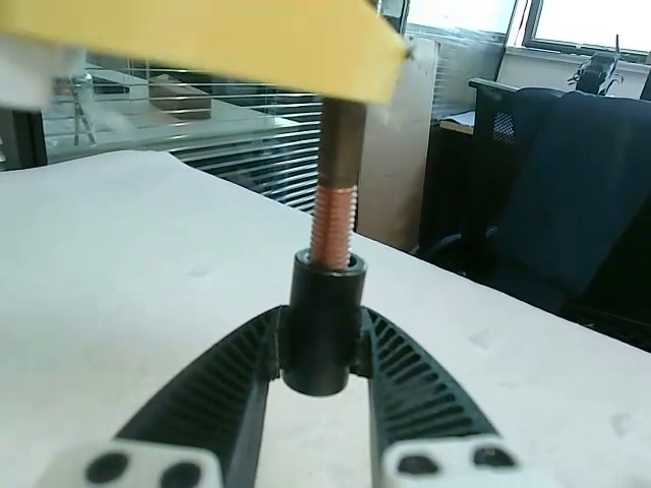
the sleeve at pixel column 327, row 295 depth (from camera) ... 117 mm
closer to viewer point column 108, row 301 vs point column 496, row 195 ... point column 108, row 301
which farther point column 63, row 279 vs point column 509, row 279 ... point column 509, row 279
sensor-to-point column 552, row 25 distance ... 2439 mm
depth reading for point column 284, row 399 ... 297 mm
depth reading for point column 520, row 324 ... 428 mm
